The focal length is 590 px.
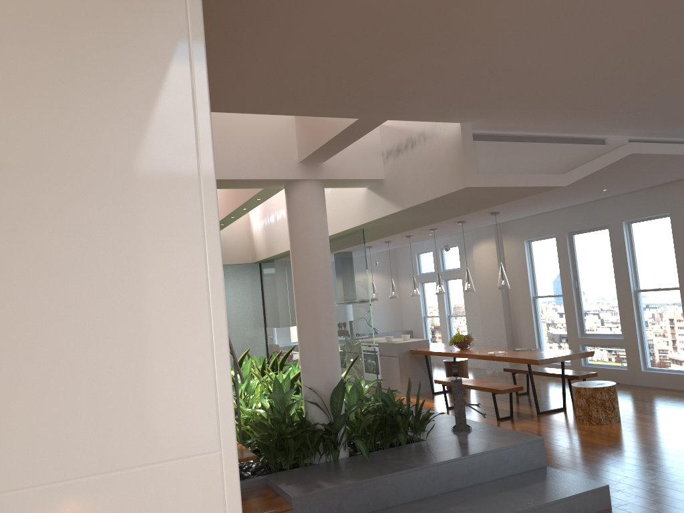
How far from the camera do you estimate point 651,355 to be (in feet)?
27.1

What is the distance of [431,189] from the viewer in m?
4.38

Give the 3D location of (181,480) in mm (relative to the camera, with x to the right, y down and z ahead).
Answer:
(-295, 411, 1086)

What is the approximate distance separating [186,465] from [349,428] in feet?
12.9

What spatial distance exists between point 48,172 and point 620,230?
28.7 ft

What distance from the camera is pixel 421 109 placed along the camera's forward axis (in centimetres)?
363

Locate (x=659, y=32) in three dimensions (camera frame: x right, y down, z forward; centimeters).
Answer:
(150, -106, 280)

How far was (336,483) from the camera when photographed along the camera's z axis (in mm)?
3980

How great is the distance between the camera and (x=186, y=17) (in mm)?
1183

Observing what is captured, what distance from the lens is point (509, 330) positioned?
10.8 meters

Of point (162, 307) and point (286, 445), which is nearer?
point (162, 307)

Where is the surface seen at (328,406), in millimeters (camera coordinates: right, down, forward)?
(-107, 1170, 4623)

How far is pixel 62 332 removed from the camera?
103cm

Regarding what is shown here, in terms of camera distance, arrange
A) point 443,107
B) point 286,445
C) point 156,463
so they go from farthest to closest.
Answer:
point 286,445
point 443,107
point 156,463

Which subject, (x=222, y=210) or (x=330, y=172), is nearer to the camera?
(x=330, y=172)

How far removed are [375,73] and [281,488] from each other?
2.74 m

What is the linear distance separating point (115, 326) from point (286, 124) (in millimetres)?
3825

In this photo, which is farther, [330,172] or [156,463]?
[330,172]

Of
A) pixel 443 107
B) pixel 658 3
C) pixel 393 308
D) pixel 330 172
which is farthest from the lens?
pixel 393 308

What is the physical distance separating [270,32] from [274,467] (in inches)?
133

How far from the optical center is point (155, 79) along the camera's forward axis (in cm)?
114

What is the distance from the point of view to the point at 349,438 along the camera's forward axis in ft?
15.4

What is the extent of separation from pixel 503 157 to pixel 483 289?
7253mm
